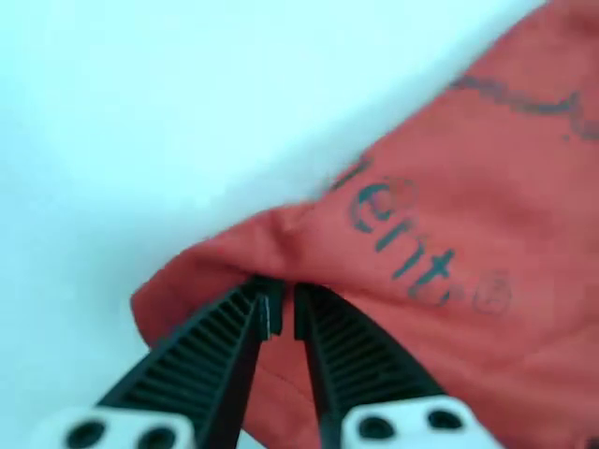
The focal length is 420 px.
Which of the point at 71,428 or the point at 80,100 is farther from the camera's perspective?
the point at 80,100

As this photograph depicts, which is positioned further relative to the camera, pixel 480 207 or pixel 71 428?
pixel 480 207

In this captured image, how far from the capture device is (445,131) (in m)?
0.123

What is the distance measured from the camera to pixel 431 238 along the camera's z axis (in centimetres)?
13.3

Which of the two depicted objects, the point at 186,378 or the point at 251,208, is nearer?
the point at 186,378

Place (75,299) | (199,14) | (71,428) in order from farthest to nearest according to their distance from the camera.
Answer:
(75,299), (199,14), (71,428)

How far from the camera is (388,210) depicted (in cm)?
12.9

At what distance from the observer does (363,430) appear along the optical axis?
0.074 m

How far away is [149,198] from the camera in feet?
0.421

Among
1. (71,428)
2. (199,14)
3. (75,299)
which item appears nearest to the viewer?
(71,428)

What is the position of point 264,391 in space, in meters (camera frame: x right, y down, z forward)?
(-0.012, 0.059, 0.150)

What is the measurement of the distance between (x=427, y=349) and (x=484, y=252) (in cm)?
3.9

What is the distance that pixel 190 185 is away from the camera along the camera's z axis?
12.7 centimetres

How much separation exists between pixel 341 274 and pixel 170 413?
0.066m

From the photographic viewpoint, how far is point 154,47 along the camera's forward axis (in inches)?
4.36

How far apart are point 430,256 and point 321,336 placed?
0.170 ft

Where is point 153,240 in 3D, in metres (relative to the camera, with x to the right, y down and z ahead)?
(-0.046, 0.005, 0.134)

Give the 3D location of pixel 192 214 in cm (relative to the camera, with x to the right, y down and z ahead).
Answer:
(-3.3, -0.3, 13.1)

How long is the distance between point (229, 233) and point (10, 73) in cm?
7.2

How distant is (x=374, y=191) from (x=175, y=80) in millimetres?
64

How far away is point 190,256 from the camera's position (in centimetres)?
12.6

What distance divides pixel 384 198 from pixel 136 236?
78mm

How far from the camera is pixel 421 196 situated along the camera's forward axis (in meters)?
0.129
